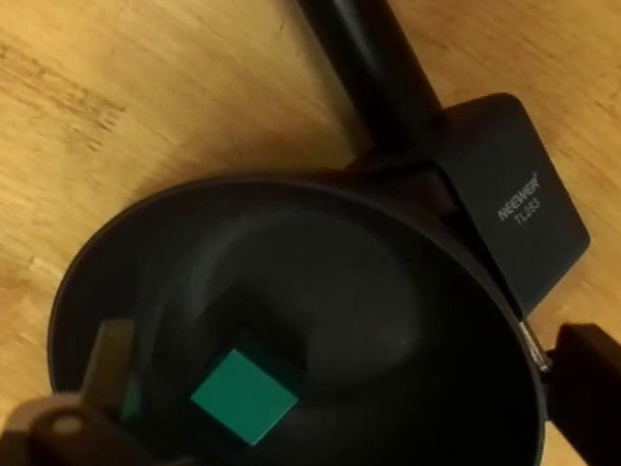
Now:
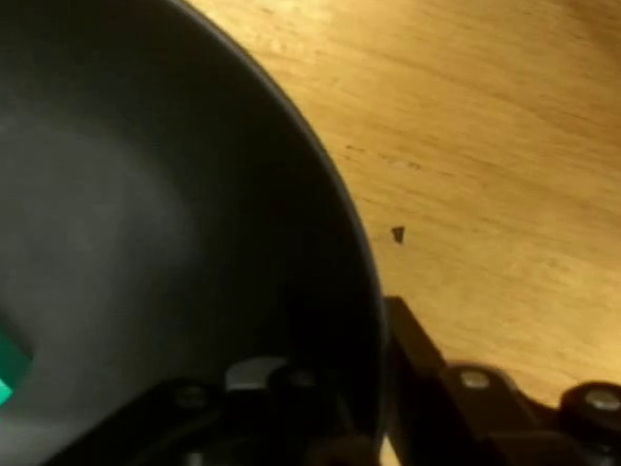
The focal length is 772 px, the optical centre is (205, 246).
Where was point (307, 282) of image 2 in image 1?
moved
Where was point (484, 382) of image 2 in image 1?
on the gripper
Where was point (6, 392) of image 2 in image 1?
moved
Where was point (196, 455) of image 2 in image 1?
on the gripper
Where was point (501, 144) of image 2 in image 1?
out of view
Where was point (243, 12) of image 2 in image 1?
out of view
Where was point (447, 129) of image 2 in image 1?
out of view
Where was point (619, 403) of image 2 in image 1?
on the gripper
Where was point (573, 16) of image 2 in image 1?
out of view
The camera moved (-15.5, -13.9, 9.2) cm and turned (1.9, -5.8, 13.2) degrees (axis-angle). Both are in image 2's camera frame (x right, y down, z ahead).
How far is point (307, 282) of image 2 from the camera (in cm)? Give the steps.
Same point in image 1: it moved, so can't triangulate
Depth ≈ 16.4 cm
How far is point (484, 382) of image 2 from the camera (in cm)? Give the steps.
Same point in image 1: it moves with the camera, so can't triangulate
Depth ≈ 12.8 cm
